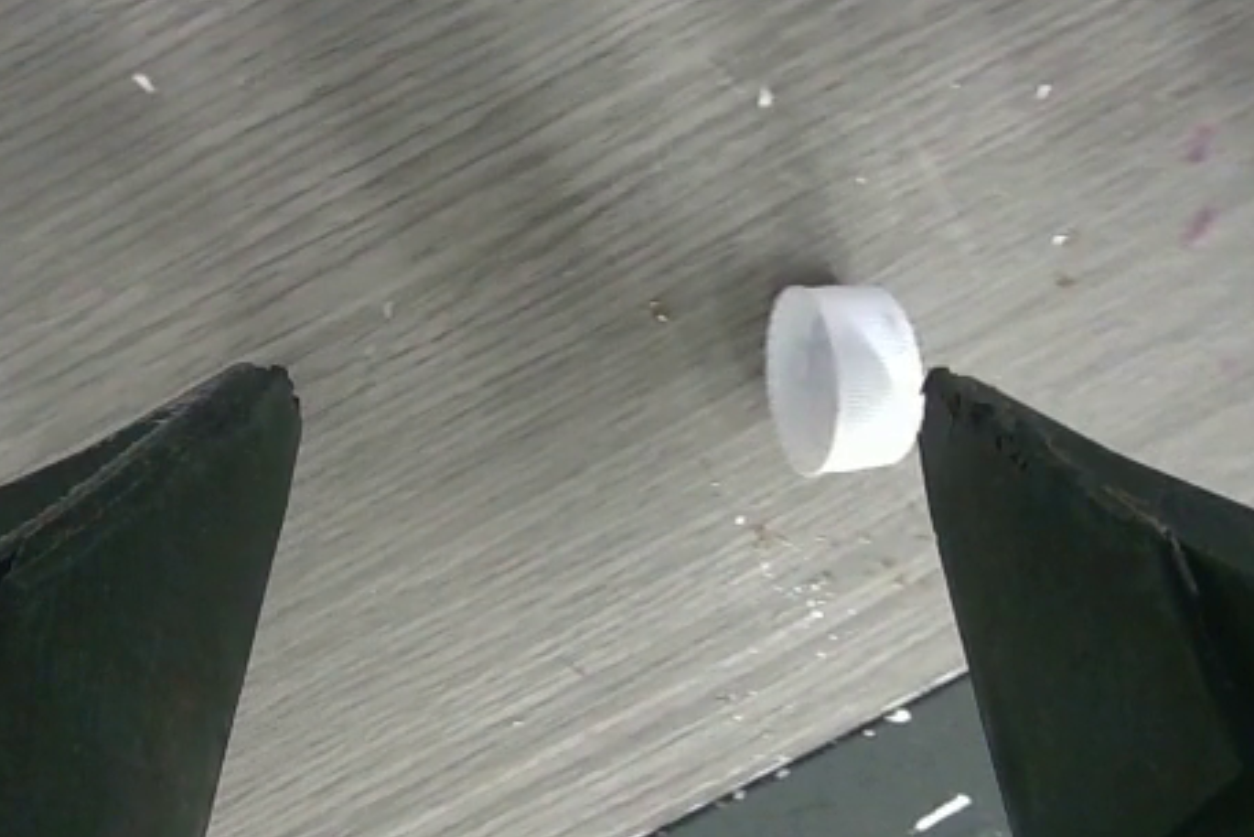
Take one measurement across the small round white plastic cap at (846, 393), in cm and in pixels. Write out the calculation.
Physical span ≈ 3.0 cm
Edges: (846, 286), (846, 473)
Apparent span = 473 - 286 = 187 px
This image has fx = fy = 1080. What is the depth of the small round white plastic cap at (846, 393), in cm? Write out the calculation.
Distance = focal length · physical span / apparent span = 1080 · 3.0 / 187 = 17.3 cm
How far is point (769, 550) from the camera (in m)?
0.202
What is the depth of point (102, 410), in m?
0.171
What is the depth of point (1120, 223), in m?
0.194
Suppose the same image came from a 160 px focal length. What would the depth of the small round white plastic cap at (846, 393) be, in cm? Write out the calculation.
Distance = focal length · physical span / apparent span = 160 · 3.0 / 187 = 2.6 cm
